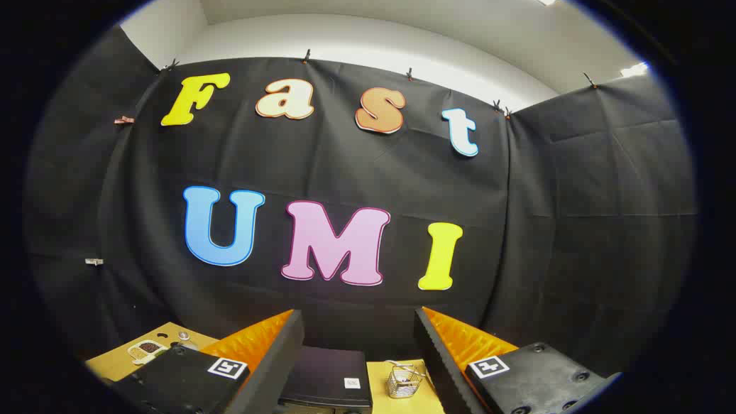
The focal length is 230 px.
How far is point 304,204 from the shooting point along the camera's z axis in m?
0.753

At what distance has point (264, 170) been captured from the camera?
74.1 cm

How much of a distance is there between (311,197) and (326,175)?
0.329 feet

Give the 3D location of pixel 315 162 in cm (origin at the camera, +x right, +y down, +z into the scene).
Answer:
(-18.1, -17.7, 78.2)

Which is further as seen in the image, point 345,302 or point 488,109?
point 488,109

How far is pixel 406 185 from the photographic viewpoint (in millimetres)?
841

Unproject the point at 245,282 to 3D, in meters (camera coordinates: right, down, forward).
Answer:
(-0.420, 0.293, 0.678)

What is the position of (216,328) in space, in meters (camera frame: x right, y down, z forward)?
(-0.562, 0.516, 0.615)

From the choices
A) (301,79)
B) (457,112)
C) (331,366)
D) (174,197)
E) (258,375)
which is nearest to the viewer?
(258,375)

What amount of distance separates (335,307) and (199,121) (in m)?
0.978

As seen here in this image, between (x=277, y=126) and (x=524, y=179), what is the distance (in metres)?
1.104

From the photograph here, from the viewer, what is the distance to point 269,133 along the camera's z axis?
2.493ft

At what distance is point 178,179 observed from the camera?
2.155 feet

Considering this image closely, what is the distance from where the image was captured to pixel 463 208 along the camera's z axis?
88.4 cm

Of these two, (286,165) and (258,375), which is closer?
(258,375)

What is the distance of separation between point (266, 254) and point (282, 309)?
0.231 m

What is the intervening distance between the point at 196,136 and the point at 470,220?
116.3cm

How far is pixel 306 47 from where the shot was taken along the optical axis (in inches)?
34.35

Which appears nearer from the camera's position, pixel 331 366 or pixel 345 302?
pixel 331 366

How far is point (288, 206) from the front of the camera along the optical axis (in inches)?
29.23

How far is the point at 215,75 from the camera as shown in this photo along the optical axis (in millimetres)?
723

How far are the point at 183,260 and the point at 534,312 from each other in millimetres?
1455

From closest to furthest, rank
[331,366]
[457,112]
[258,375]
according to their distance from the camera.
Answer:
1. [258,375]
2. [331,366]
3. [457,112]
